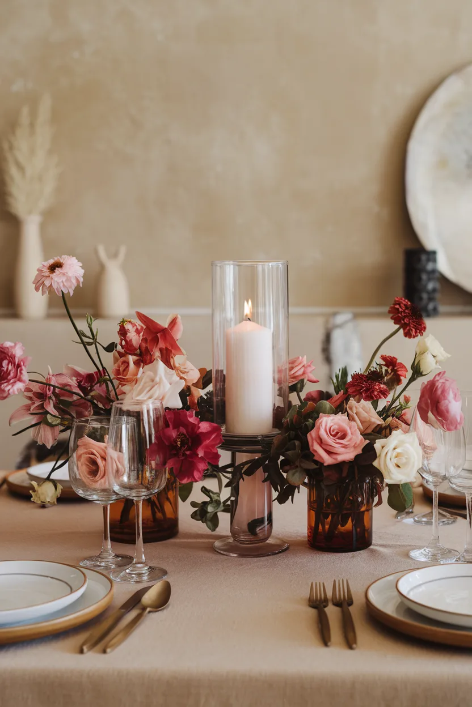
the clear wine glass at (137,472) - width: 0.2 feet
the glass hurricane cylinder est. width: 0.3 feet
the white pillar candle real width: 0.2 feet
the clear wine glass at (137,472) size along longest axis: 0.7 feet
